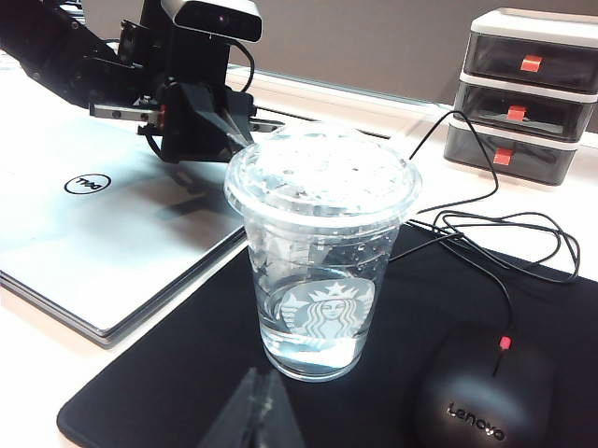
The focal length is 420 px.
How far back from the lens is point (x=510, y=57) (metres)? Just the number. 0.424
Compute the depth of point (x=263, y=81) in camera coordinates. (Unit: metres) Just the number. 0.786
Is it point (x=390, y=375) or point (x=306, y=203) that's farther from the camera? point (x=390, y=375)
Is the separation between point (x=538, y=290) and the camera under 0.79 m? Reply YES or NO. YES.
